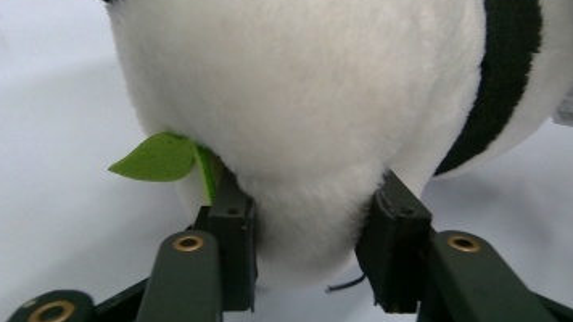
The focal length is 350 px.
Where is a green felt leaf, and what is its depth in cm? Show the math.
Pixel: (161, 161)
Edges: (152, 136), (152, 181)
Size in pixels = 181 - 136 = 45 px
Real size: about 1.2 cm
Distance = focal length * real size / size in pixels = 350 * 1.2 / 45 = 9.3 cm
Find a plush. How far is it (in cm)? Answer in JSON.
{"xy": [338, 79], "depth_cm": 9.0}
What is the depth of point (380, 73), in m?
0.092
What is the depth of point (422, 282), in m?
0.076
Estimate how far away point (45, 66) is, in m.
0.192
